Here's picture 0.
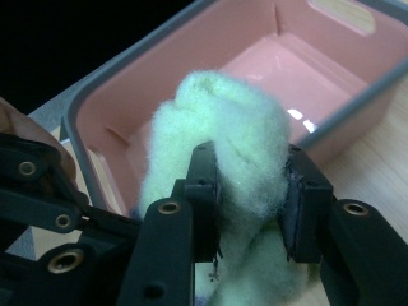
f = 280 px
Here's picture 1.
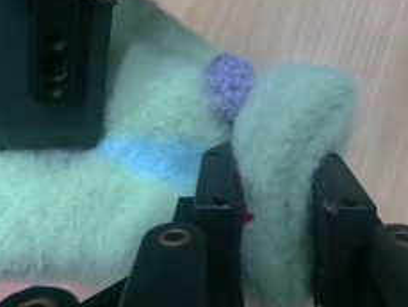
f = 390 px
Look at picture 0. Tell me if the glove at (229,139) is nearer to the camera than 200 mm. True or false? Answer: true
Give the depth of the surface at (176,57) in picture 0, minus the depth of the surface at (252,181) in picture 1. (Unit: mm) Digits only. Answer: 217
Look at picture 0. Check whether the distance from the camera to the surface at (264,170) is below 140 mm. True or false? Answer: true
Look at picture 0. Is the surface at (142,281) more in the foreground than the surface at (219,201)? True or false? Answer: true
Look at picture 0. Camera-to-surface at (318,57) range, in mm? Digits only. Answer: 298
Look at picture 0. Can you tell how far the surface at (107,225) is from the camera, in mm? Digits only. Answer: 107
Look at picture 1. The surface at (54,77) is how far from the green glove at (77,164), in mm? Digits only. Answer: 25
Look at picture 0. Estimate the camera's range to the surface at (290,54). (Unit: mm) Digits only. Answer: 314
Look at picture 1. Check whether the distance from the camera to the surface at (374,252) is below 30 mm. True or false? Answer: false
